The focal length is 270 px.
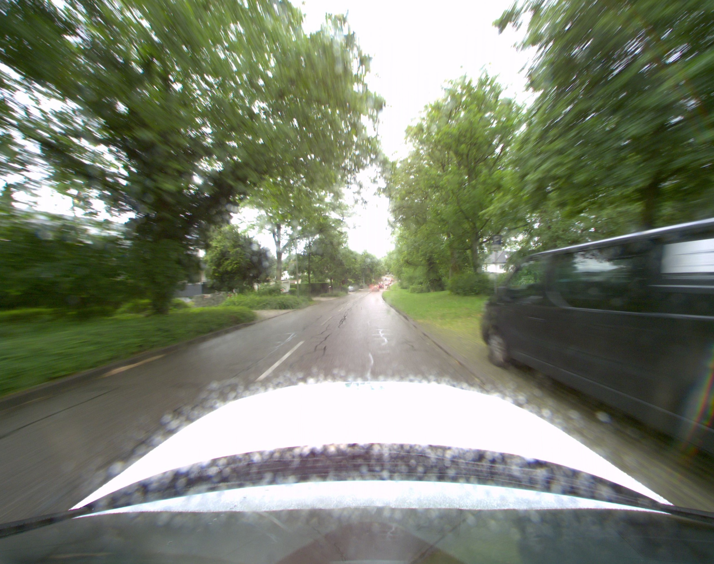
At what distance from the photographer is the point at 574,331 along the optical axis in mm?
2926

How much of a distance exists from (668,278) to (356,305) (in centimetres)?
1897

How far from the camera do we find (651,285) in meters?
2.12

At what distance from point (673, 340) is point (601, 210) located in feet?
34.0

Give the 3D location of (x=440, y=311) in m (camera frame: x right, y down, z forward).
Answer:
(3.52, 1.37, 11.95)

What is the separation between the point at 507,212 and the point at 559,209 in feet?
6.89

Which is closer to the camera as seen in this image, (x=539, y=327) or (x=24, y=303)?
(x=539, y=327)

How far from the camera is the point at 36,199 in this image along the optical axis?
9.26 m

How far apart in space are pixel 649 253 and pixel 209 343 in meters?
9.12

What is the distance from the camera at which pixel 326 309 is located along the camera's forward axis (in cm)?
1846

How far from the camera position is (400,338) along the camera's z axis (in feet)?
24.4

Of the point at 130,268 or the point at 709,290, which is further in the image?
the point at 130,268

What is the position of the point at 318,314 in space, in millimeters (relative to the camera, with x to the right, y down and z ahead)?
(-2477, 1871, 15000)

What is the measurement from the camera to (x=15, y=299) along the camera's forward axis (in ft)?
34.4

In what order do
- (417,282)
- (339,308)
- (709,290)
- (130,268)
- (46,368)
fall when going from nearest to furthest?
(709,290)
(46,368)
(130,268)
(339,308)
(417,282)

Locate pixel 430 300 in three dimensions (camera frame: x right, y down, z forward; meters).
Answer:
(4.15, 1.22, 16.17)

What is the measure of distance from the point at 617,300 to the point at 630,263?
35 centimetres

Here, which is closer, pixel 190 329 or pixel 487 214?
pixel 190 329

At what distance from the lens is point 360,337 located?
303 inches

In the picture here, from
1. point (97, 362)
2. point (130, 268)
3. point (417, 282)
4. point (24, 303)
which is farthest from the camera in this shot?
point (417, 282)

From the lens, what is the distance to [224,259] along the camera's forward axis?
25109mm

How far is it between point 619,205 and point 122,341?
15168mm

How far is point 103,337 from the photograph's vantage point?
5.84 m
